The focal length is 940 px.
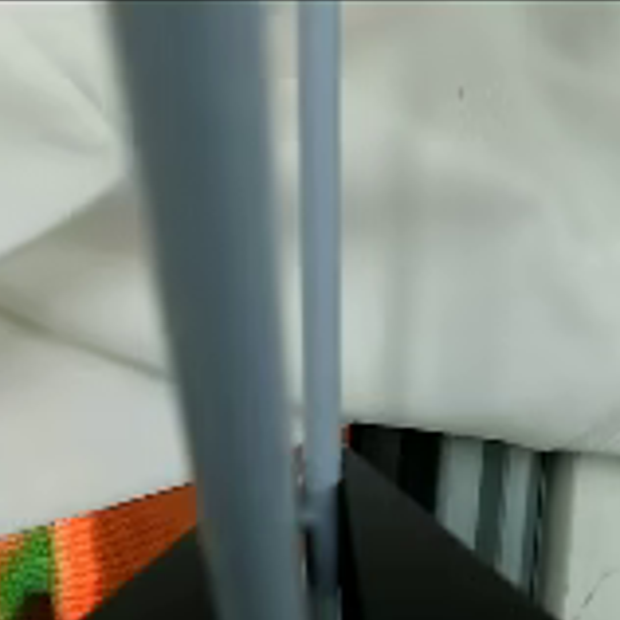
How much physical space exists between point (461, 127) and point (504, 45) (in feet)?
0.105

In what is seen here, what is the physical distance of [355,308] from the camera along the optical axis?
0.864 feet

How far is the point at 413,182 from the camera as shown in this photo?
26.5 centimetres

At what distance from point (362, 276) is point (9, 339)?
0.321 ft

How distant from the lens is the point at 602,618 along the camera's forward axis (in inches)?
11.85

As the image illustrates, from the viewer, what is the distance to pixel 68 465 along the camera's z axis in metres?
0.256

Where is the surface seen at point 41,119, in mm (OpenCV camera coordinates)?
(-66, -47, 233)

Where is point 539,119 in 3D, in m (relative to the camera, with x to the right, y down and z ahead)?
(0.067, -0.056, 0.279)

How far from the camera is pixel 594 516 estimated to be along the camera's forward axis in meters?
0.301

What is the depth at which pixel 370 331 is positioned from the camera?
0.263 m

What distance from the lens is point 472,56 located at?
0.275 meters

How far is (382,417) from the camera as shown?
0.267 m

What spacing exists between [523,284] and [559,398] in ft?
0.110

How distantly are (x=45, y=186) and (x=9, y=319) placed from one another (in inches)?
1.62

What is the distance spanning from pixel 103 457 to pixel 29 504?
23 mm

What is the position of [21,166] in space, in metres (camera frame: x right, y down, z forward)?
(-0.071, -0.035, 0.232)

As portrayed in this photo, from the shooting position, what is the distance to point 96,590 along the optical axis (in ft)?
0.833

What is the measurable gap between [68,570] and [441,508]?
0.370 ft
